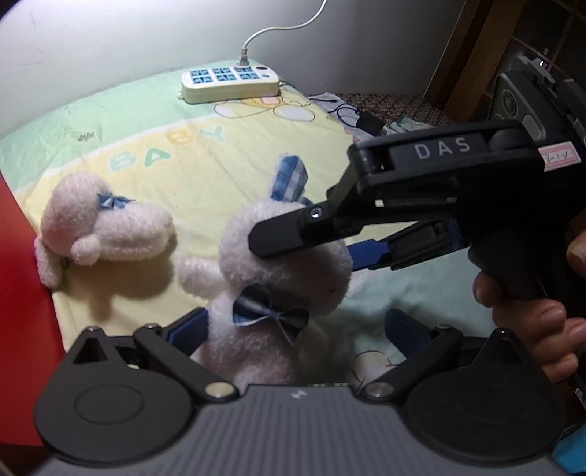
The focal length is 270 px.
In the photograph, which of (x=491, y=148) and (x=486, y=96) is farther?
(x=486, y=96)

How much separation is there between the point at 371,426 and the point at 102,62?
63.9 centimetres

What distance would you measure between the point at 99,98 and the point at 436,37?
1.203 metres

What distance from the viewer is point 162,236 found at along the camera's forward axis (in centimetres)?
18.9

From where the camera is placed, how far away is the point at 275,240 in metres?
0.121

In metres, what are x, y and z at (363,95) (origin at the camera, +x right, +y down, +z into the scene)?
(0.219, -0.522, 0.845)

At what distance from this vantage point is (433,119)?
2.930ft

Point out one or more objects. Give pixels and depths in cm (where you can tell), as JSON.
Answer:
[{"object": "red container", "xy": [22, 293]}, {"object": "cream power strip", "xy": [231, 81], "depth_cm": 37.7}]

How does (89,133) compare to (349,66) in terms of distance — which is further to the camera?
(349,66)

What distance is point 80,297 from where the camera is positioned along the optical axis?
0.555 ft

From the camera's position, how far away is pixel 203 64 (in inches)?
19.33

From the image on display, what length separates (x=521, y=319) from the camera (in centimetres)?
9.8

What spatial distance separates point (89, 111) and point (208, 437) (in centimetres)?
53.0

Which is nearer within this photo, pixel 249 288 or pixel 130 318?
pixel 249 288

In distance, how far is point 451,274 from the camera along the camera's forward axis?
26.8 centimetres

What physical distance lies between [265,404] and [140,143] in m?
0.358

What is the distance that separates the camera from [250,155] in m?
0.315

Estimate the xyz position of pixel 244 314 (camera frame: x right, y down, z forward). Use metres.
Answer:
(-0.027, 0.034, 0.125)
